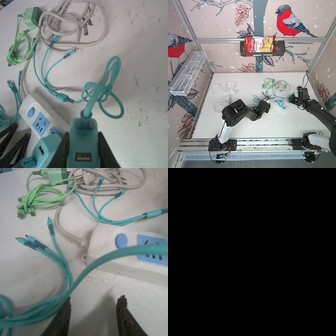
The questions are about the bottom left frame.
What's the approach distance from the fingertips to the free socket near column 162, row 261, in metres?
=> 0.017 m
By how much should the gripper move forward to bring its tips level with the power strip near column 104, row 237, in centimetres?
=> 4.1 cm
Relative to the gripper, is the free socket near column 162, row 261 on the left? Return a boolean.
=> false
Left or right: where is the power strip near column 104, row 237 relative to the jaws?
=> right
